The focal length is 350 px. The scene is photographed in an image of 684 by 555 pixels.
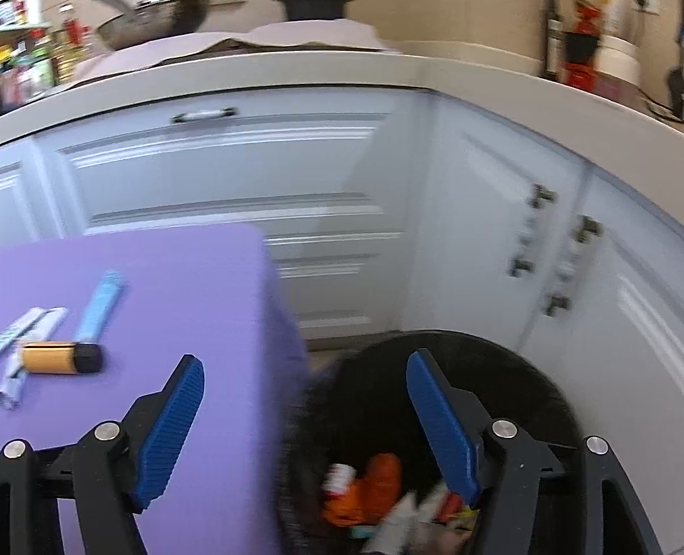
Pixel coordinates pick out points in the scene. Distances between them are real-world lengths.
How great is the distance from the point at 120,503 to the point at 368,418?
0.323 m

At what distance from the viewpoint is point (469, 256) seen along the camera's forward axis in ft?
1.781

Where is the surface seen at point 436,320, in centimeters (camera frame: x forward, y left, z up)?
(70.3, -19.5, -8.9)

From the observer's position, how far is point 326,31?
574 mm

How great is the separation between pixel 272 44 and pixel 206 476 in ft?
2.061

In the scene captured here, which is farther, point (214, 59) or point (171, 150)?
point (171, 150)

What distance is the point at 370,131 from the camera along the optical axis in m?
0.616

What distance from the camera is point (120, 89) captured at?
0.457 metres

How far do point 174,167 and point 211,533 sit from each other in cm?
62.3

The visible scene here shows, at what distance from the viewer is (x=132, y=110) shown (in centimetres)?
49.6

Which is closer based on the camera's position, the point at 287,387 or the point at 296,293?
the point at 287,387

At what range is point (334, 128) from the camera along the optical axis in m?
0.604

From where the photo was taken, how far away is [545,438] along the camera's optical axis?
276 millimetres

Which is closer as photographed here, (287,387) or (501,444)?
(501,444)

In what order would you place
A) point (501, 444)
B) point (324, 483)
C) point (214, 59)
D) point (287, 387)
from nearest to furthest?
1. point (501, 444)
2. point (287, 387)
3. point (324, 483)
4. point (214, 59)

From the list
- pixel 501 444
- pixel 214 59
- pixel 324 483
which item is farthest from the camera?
pixel 214 59

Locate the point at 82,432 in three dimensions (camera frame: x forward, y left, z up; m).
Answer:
(0.153, 0.153, -0.096)

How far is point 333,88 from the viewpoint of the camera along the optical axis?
551mm

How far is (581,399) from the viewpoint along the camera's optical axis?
0.296 meters

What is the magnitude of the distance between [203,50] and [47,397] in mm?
597

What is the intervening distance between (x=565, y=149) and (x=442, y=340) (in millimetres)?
240

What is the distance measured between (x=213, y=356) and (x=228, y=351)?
11mm

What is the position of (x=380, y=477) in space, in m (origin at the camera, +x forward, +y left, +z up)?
(0.329, -0.046, -0.212)
